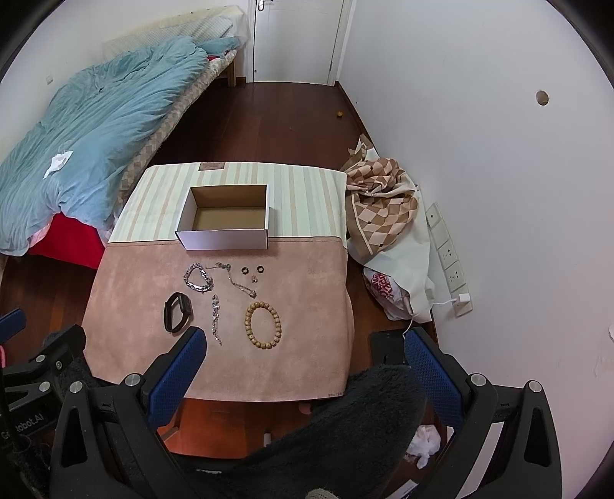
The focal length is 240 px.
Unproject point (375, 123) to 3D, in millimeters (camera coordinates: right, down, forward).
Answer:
(455, -885, 1299)

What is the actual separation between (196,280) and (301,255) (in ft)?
0.718

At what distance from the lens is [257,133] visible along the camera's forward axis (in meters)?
1.418

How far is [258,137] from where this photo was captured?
1.392 meters

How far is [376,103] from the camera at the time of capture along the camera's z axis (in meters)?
1.240

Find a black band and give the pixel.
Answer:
(177,312)

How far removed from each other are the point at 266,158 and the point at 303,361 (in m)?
1.217

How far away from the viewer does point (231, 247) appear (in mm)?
463

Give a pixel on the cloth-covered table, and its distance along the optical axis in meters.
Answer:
[307,307], 0.434 meters

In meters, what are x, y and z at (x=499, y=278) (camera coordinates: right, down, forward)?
(0.560, 0.052, 0.509)

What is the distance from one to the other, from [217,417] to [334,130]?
1818 millimetres

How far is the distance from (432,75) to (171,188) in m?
1.067

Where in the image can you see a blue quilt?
[88, 127]

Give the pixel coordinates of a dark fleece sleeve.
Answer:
(345,434)

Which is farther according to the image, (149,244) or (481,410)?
(149,244)

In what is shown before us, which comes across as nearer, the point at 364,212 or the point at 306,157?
the point at 364,212

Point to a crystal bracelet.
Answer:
(215, 319)

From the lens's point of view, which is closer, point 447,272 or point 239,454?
point 239,454

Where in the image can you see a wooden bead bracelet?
(263, 325)

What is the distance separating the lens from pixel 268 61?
1.736 m

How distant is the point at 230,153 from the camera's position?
129.2 centimetres

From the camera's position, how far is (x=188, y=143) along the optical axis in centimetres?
131.8

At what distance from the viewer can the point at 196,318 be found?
396 mm
